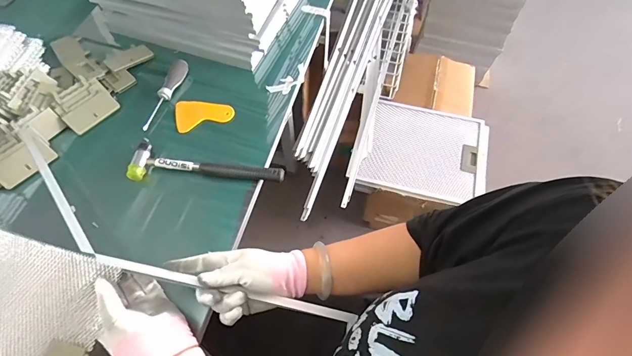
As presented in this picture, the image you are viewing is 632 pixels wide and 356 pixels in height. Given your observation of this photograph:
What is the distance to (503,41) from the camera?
4.762 ft

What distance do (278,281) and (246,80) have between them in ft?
1.446

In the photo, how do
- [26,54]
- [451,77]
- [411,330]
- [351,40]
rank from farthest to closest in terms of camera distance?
[451,77]
[351,40]
[26,54]
[411,330]

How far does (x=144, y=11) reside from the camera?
2.182 feet

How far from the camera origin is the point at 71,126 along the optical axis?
23.98 inches

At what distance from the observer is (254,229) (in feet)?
3.747

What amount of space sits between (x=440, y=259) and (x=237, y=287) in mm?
244

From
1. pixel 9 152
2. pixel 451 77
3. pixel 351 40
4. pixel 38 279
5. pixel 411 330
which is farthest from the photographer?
pixel 451 77

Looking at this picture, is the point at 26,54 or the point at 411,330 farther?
the point at 26,54

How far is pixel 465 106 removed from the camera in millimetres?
1146

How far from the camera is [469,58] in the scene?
1.581 meters

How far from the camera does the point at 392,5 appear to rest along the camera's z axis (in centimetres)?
108.8

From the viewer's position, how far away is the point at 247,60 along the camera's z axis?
67.1 cm

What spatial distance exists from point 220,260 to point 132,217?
867mm

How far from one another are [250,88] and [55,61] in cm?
37.3

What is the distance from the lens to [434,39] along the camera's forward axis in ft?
5.083

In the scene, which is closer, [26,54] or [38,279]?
[38,279]

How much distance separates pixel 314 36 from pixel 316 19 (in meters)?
0.038

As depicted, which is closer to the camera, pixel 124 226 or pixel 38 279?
pixel 38 279

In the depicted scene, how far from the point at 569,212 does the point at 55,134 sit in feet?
2.371

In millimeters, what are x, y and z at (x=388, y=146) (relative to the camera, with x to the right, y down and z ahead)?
(192, -84, 950)

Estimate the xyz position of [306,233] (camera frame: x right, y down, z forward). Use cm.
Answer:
(-3.5, 19.6, 124.9)

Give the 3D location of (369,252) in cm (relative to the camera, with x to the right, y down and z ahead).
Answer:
(7.5, 10.4, 49.8)
